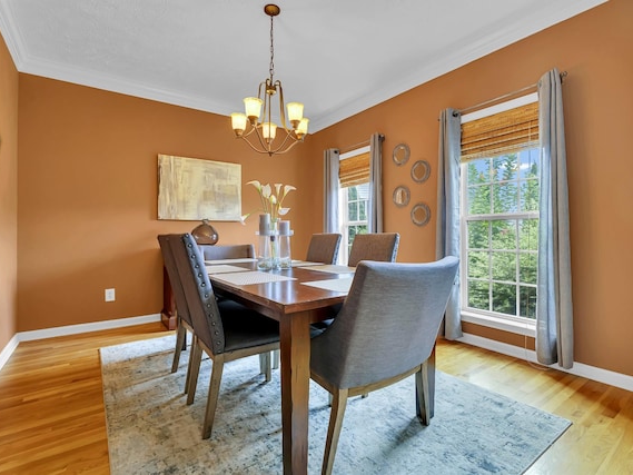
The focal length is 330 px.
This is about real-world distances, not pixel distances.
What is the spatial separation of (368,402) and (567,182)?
191 cm

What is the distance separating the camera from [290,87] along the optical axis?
355 centimetres

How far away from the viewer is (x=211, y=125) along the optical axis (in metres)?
3.97

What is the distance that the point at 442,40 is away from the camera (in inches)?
106

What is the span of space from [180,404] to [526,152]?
2910 mm

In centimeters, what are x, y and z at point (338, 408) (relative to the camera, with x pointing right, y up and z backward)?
(8, -63, -124)

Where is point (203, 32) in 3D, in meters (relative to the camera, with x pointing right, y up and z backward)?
(-0.87, 1.58, -2.59)

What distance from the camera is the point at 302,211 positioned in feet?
15.5

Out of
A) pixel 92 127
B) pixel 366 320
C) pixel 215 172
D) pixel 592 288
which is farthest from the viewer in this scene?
pixel 215 172

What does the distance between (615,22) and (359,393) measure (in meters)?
2.64

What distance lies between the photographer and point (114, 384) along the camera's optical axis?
2.12 meters

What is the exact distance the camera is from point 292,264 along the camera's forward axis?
2503 mm

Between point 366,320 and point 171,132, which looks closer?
point 366,320

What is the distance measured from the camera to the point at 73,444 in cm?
154

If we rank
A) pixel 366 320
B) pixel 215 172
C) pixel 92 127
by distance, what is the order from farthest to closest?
pixel 215 172 > pixel 92 127 > pixel 366 320

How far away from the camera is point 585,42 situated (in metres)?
2.15

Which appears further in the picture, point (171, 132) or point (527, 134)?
point (171, 132)

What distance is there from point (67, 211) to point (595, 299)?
14.3ft

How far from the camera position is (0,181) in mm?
2481

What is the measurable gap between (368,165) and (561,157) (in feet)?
6.55

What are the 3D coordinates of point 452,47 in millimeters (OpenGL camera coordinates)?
(1131, 1583, -2767)

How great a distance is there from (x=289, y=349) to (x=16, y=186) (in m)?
3.16

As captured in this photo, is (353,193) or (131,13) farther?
(353,193)
